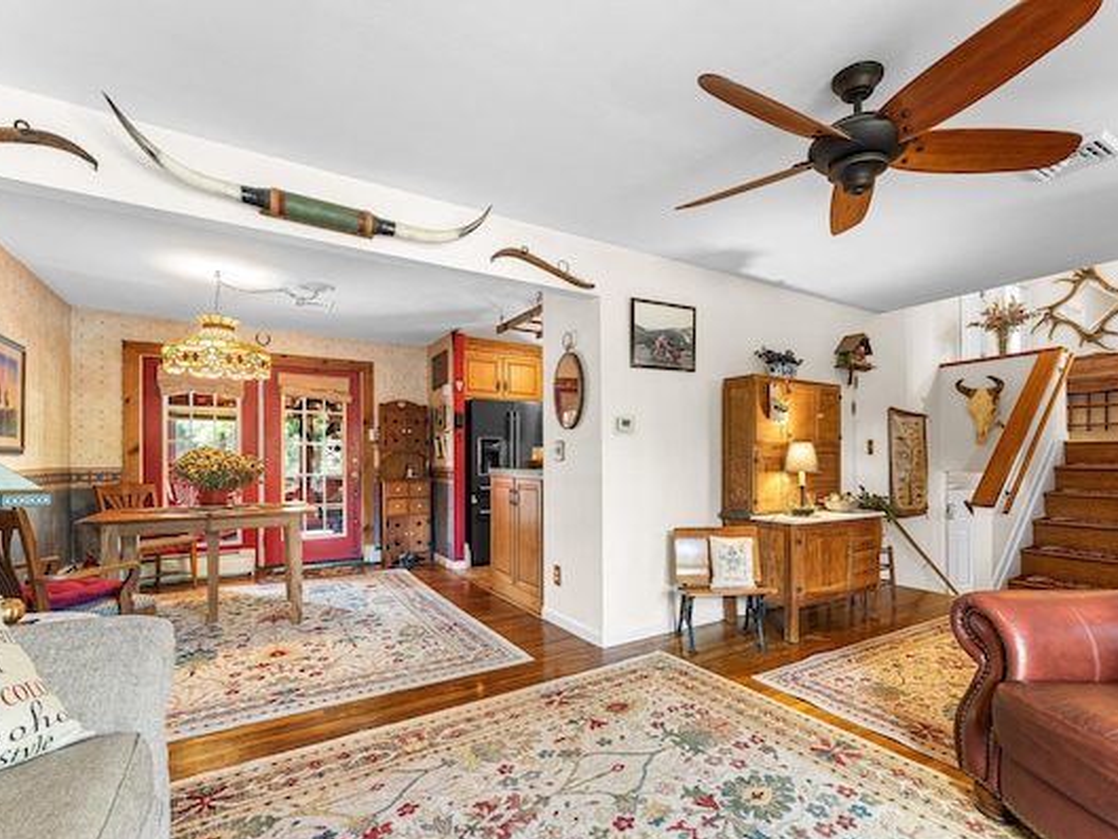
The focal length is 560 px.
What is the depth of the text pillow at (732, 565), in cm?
346.1
